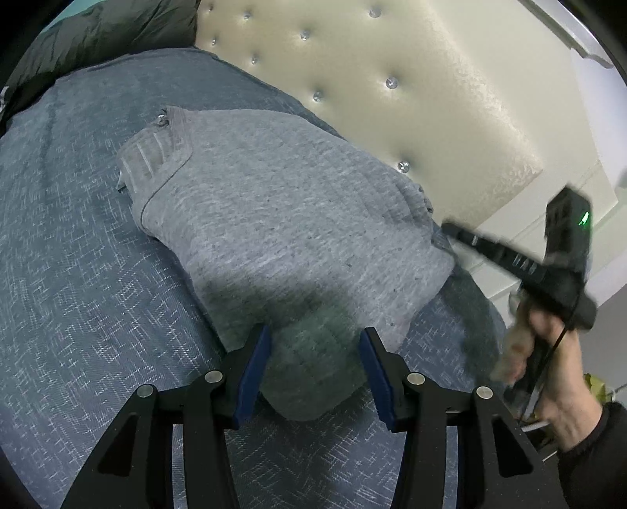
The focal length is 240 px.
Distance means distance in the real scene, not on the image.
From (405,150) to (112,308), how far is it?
0.402m

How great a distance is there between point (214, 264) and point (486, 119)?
367 mm

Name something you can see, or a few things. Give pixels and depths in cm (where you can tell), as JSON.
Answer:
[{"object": "grey knit sweater", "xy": [282, 219], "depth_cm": 15.2}, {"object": "dark quilted cover", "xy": [98, 35]}, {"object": "cream tufted headboard", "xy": [392, 98], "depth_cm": 28.5}, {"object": "blue bedspread", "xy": [78, 294]}]

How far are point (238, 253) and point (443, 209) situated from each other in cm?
32.7

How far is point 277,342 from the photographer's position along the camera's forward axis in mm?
120

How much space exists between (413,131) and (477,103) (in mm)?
114

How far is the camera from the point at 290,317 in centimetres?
12.6

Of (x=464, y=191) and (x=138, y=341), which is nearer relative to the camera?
(x=138, y=341)

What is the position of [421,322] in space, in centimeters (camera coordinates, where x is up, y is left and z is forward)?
(-5.8, -11.2, 22.9)

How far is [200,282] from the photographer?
120 millimetres

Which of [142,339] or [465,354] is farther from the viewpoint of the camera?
[465,354]

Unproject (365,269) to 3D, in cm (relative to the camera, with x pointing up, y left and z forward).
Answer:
(-0.2, -3.3, 15.2)

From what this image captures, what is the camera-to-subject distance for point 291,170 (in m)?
0.189

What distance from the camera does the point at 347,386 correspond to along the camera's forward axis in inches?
5.01

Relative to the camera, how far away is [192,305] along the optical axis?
15.3 centimetres

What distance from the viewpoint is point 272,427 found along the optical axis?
130 mm

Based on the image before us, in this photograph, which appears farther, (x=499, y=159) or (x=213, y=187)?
(x=499, y=159)

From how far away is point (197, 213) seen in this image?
0.134 metres
